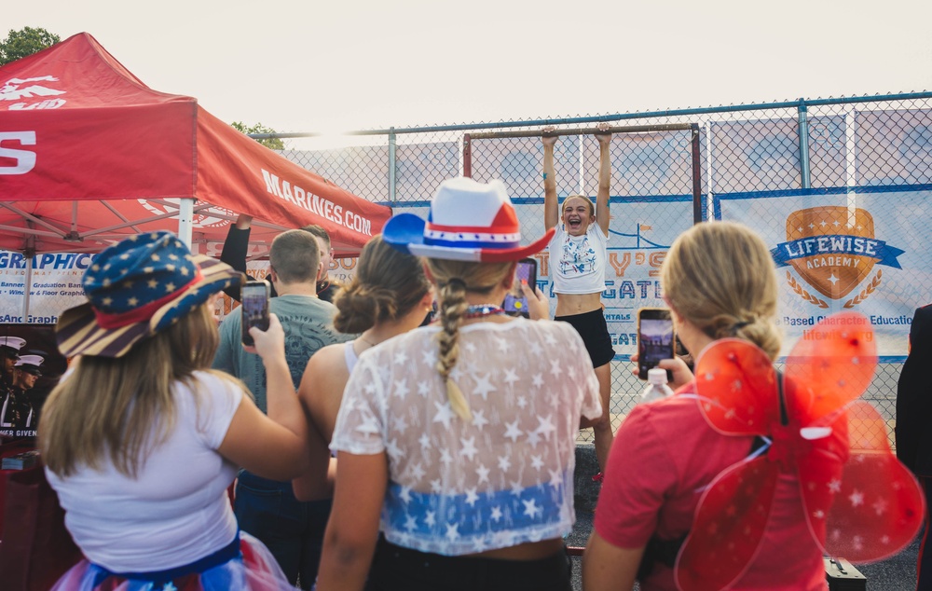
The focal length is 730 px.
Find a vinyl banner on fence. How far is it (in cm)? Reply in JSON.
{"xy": [626, 258], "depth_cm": 429.4}
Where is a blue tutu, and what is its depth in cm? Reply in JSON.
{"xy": [192, 576], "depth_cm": 152.8}
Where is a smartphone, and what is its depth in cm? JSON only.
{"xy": [654, 338], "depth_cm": 164.8}
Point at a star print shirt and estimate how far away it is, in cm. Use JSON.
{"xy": [478, 453], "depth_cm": 137.5}
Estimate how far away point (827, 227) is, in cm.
404.2
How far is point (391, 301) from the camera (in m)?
1.735
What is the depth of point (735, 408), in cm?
128.0
